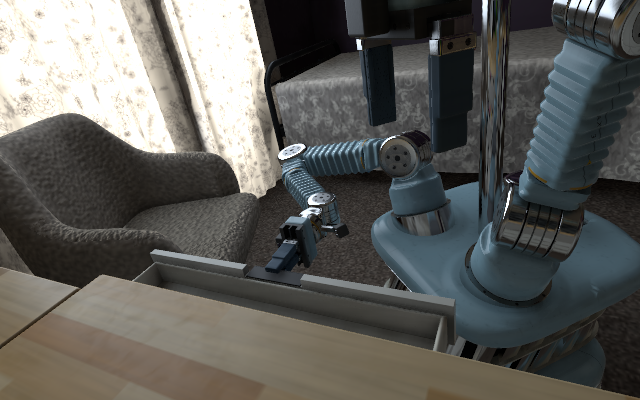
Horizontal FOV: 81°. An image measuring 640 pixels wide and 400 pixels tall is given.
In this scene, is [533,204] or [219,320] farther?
[533,204]

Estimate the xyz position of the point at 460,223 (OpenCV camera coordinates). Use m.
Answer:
(0.357, 0.060, 0.959)

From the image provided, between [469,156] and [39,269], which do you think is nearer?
[39,269]

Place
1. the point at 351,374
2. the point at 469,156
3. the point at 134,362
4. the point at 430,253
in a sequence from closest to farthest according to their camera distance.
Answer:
the point at 351,374 < the point at 134,362 < the point at 430,253 < the point at 469,156

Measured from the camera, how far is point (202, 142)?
6.010ft

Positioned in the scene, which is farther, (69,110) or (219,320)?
(69,110)

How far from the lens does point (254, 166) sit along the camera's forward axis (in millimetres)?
2310

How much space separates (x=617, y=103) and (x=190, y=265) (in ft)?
2.44

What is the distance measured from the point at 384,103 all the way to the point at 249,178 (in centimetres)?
194.3

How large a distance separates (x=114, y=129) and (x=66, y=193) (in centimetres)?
50.8

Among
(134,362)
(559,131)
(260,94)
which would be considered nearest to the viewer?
(134,362)

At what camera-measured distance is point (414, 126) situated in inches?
76.04

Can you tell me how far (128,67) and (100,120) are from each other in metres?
0.27

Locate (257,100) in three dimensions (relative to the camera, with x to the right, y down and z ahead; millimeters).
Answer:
(-386, -615, 2337)

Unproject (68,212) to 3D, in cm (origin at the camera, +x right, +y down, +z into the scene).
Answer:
(-70.9, 3.5, 106.5)

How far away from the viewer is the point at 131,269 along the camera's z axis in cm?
86.0

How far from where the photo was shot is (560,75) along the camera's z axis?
0.47 meters

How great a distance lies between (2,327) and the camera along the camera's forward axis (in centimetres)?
45.5

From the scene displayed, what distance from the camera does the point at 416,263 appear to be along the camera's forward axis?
2.822ft

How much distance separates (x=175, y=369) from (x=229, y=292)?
1.310 ft

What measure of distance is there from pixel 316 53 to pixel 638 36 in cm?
298.4

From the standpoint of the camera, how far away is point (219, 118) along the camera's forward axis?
199.3 centimetres

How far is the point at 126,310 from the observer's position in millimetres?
442
